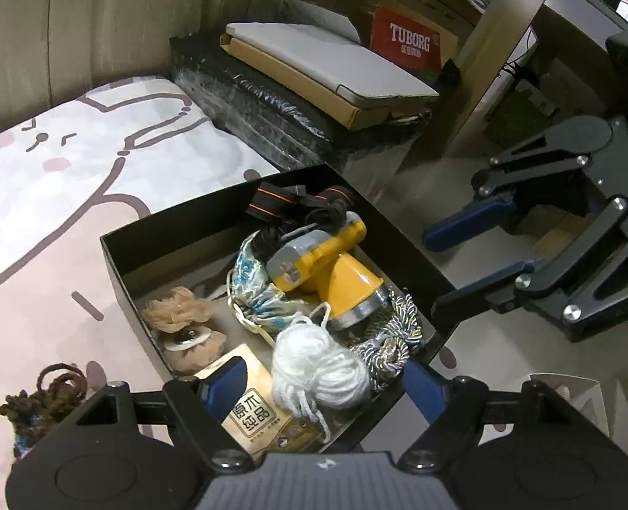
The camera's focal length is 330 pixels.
Looking through the camera, the yellow torch at x=331, y=265 is about 222 mm away.
The distance from the bear-print cover at x=86, y=143 to the tan packet at x=257, y=410 is 352 mm.
Along the camera's viewing axis, the bear-print cover at x=86, y=143 is 299 mm out.
The camera sees the tan packet at x=257, y=410 at a depth of 169 mm.
